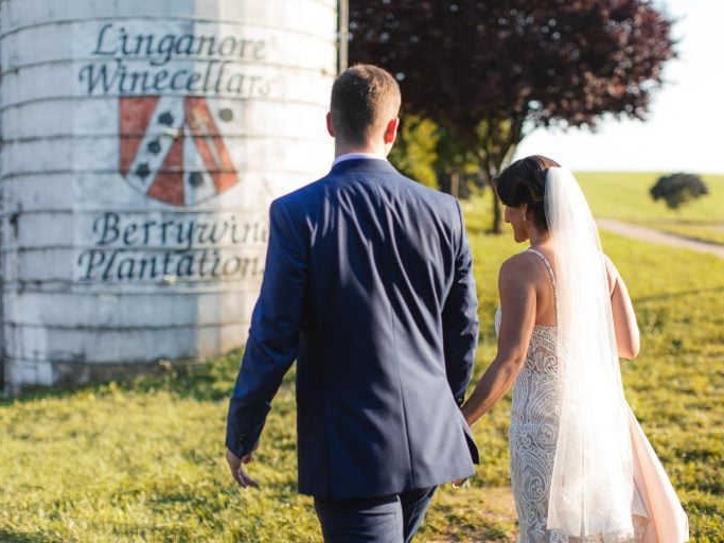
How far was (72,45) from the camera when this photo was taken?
10252 millimetres

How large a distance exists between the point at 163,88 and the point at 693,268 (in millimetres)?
9974

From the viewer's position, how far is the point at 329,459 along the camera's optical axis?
284 cm

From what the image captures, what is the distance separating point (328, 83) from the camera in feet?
37.4

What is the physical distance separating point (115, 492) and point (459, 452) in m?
3.71

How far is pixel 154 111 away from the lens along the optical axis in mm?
10195

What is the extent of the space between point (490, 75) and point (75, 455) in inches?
595

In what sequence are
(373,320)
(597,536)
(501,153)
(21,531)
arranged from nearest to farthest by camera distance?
(373,320) → (597,536) → (21,531) → (501,153)

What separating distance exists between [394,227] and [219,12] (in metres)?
8.14

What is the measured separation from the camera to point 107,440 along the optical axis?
762cm

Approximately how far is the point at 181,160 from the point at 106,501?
206 inches

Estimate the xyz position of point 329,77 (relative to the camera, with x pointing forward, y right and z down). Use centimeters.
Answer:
(1146, -42, -250)

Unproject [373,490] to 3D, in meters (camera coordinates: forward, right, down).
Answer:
(2.82, 0.04, 0.70)

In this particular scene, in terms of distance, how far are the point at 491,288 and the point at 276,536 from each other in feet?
29.8

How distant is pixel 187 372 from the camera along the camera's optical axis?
10.4m

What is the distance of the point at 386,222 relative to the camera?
290 centimetres

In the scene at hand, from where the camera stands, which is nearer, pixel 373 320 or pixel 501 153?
pixel 373 320

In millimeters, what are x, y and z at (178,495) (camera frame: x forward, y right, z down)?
(5980, -1240, 1515)

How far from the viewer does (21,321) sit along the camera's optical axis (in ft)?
35.8

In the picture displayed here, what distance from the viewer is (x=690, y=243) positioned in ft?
77.7

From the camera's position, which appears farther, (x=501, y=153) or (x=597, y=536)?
(x=501, y=153)

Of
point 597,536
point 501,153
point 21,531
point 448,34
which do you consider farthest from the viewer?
point 501,153

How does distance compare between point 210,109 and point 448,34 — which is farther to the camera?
point 448,34
